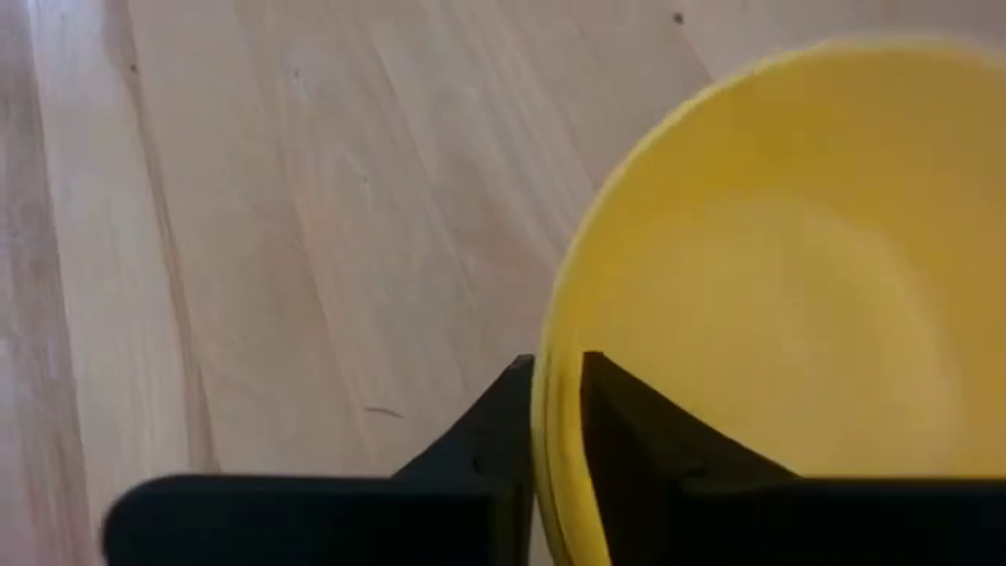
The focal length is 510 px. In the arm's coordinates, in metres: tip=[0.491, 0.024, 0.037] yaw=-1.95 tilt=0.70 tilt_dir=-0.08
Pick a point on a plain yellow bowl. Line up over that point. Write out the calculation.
Plain yellow bowl: at (783, 274)
Where the gripper would land: (554, 371)
Error right in the image ≈ 0.054 m
Error up in the image ≈ 0.024 m
Image right, in the arm's axes = (cos(yaw), sin(yaw)) = (cos(-1.95), sin(-1.95)) = (-0.370, -0.929)
Image up, in the arm's axes = (-sin(yaw), cos(yaw)) = (0.929, -0.370)
Move = error right * image right + error up * image up = 0.054 * (-0.370, -0.929) + 0.024 * (0.929, -0.370) = (0.002, -0.059) m
Target = tip + move = (0.491, 0.024) + (0.002, -0.059) = (0.493, -0.035) m
Length of the move = sqrt(0.002^2 + (-0.059)^2) = 0.059 m
Lined up before the move (within 0.02 m)? 0.059 >= 0.02, so no
